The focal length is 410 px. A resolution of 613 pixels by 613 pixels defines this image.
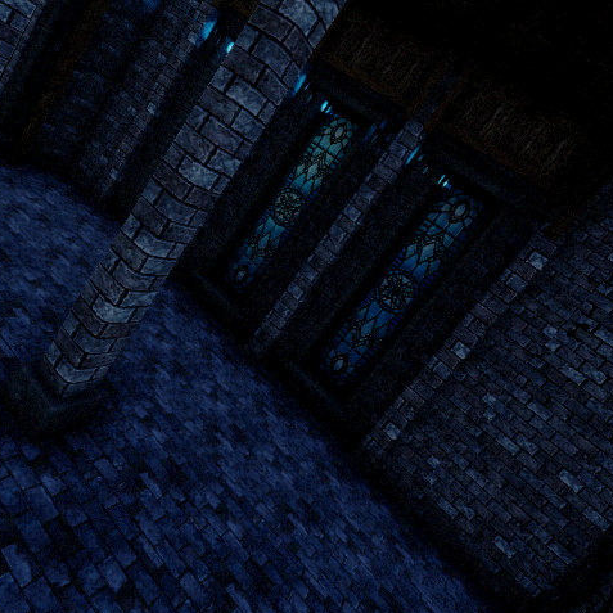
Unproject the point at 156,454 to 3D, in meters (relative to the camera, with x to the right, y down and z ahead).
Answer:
(-1.87, 1.80, 5.28)

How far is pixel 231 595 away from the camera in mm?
4470

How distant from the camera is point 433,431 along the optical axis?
7.59 metres

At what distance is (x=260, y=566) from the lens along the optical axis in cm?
497

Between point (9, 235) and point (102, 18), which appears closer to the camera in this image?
point (9, 235)

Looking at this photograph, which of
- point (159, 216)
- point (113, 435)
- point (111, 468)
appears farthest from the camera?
point (113, 435)

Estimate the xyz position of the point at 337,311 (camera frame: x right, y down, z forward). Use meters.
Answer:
(0.62, 0.06, 8.36)

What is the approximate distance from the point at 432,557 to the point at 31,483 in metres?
6.17

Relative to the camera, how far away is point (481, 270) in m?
7.37

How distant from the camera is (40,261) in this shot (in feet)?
23.0

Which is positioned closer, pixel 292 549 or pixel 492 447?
pixel 292 549

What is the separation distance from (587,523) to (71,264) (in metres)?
9.68

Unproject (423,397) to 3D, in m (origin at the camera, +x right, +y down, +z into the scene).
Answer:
(2.08, 1.58, 7.57)

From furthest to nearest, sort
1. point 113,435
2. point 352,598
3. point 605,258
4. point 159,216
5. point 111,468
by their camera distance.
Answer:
point 605,258
point 352,598
point 113,435
point 111,468
point 159,216

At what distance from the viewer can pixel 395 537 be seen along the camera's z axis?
7040mm

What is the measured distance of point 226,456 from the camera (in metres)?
6.05

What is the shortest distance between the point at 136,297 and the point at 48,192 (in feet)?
24.2

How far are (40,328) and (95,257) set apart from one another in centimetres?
295

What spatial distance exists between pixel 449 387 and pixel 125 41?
11.0m

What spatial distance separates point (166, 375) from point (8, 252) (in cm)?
333

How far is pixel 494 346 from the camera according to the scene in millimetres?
7164

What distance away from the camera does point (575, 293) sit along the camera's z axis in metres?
6.69
